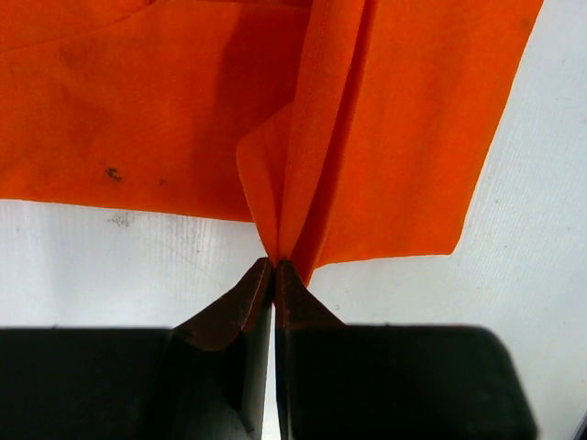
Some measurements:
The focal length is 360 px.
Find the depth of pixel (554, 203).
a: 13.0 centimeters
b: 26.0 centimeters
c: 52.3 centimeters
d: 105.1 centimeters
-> b
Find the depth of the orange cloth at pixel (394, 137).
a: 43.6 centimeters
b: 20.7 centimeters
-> b
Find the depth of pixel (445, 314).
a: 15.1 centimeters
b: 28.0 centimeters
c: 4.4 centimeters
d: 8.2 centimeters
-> b
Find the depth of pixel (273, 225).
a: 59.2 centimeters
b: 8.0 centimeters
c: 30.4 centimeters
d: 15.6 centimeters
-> d
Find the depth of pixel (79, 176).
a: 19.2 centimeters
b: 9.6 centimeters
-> a
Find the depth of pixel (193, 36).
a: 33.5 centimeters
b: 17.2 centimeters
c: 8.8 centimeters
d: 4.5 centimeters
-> b
